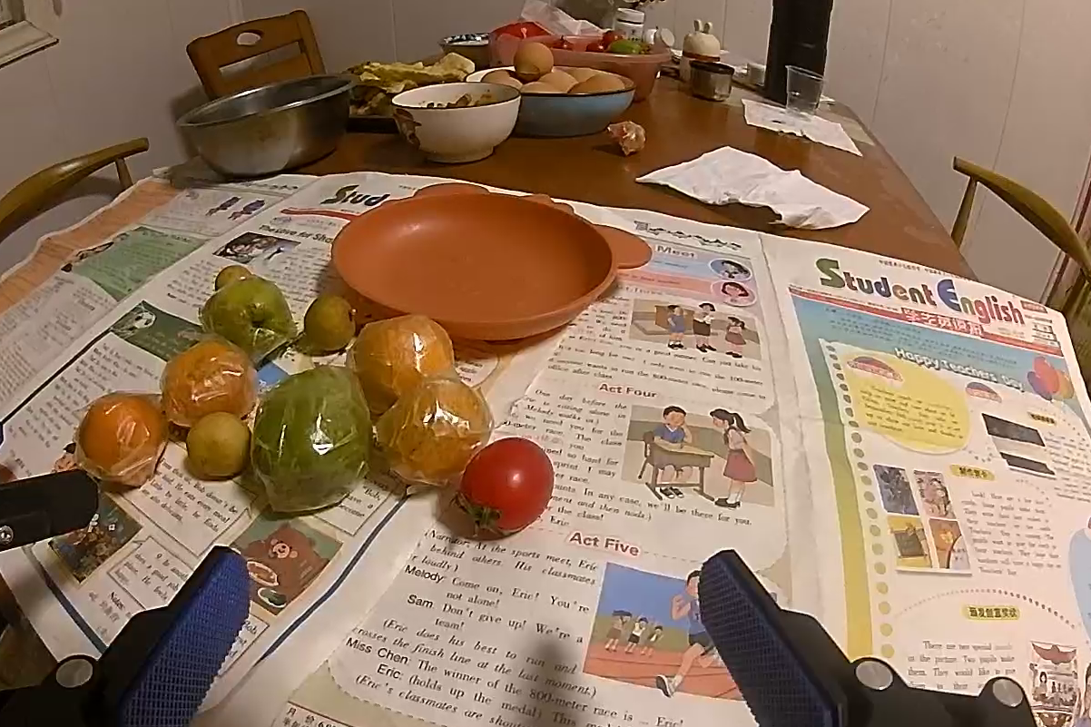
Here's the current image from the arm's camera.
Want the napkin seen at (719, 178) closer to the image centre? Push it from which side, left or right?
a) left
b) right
b
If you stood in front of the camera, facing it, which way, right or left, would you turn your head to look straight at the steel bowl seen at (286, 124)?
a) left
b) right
b
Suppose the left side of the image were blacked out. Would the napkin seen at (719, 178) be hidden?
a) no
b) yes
a
